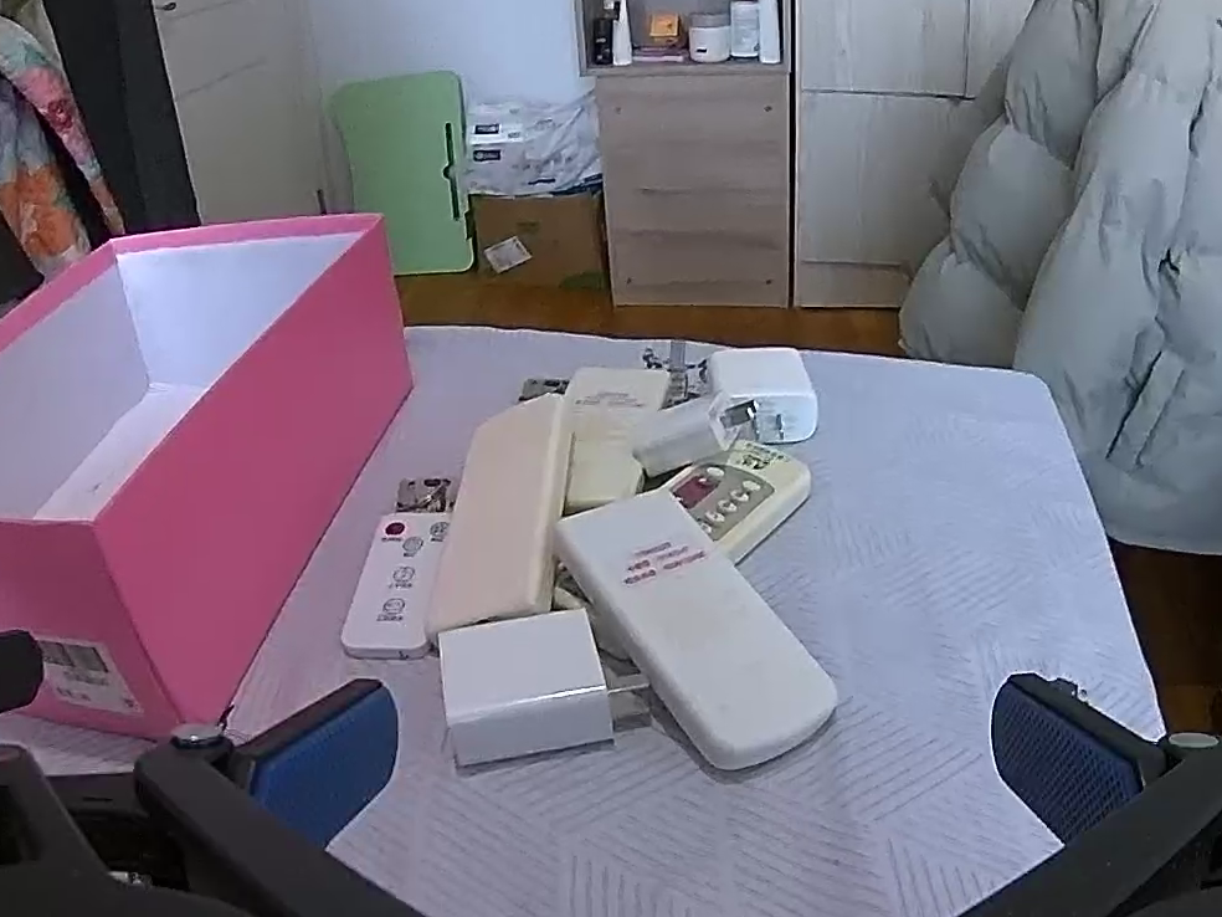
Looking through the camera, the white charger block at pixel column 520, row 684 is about 31.4cm away.
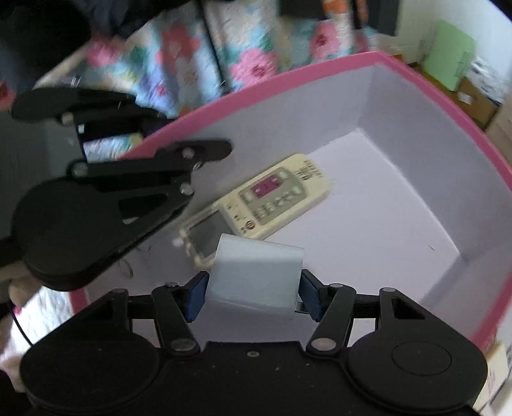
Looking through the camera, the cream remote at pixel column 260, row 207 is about 21.9cm away.
